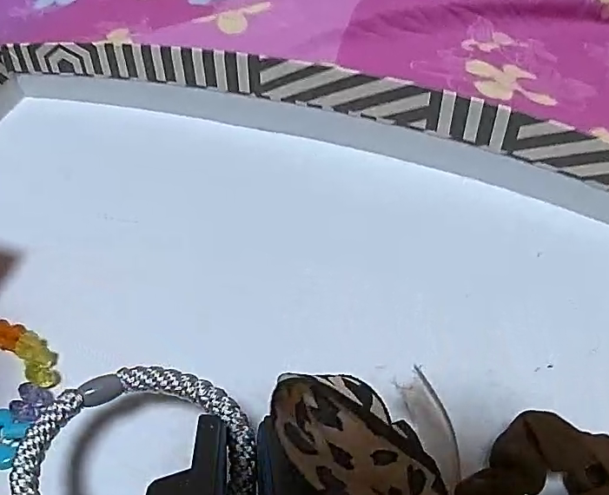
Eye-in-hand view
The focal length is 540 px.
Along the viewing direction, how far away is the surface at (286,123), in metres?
~0.219 metres
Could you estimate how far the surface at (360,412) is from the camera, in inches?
~3.8 inches
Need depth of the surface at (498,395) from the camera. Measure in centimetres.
~14.8 centimetres
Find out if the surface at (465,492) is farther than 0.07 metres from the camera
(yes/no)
yes
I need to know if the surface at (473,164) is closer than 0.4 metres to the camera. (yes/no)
yes
